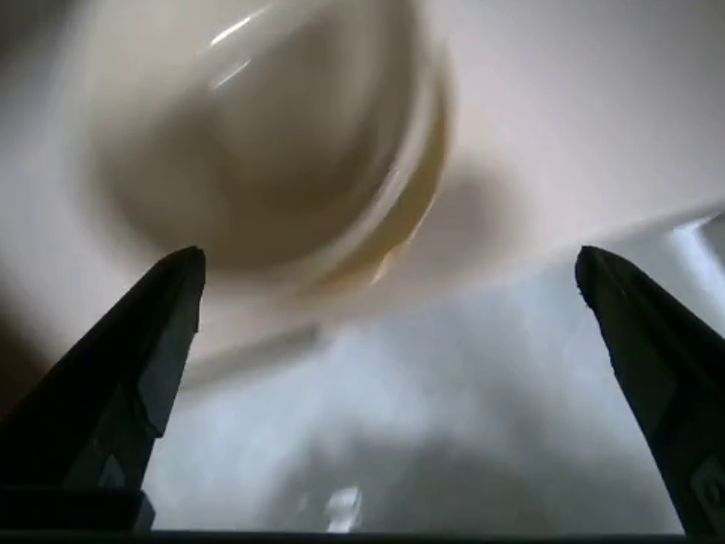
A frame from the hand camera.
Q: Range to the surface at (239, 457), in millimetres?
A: 762 millimetres
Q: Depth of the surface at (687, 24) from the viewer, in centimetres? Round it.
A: 18 centimetres
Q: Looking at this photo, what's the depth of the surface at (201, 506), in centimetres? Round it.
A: 79 centimetres
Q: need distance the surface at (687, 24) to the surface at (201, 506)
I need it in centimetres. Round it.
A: 86 centimetres
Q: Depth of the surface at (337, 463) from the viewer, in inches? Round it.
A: 28 inches
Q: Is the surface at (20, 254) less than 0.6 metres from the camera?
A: Yes
